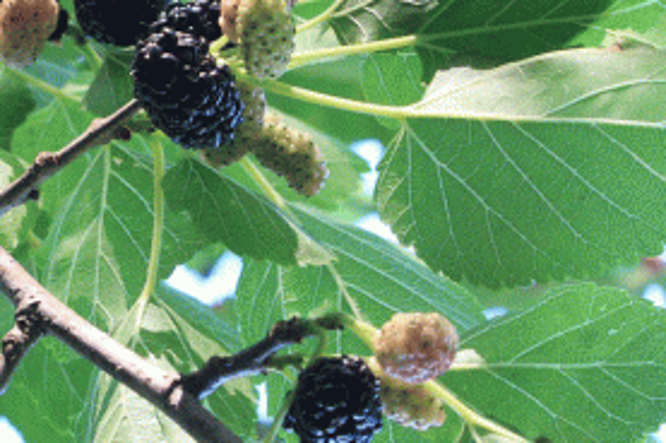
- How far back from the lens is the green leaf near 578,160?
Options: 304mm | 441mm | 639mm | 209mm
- 304mm
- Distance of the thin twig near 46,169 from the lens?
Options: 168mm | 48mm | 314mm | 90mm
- 314mm
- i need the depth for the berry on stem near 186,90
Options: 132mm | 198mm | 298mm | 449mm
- 298mm
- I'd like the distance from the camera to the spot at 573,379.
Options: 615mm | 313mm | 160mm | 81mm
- 313mm
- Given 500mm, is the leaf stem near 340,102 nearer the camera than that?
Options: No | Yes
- Yes
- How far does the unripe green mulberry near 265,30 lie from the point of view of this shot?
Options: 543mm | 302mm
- 302mm
